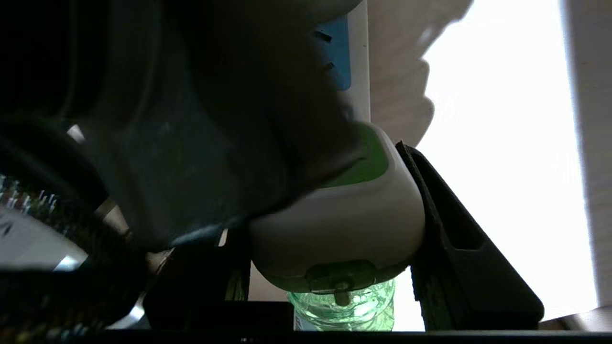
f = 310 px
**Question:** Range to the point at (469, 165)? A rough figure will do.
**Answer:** Roughly 20cm

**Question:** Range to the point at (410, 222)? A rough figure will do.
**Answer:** Roughly 8cm

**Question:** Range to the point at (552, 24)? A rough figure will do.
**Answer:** Roughly 16cm

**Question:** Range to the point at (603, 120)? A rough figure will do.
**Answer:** Roughly 18cm

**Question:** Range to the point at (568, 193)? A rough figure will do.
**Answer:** Roughly 20cm

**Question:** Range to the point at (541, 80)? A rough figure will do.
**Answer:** Roughly 17cm

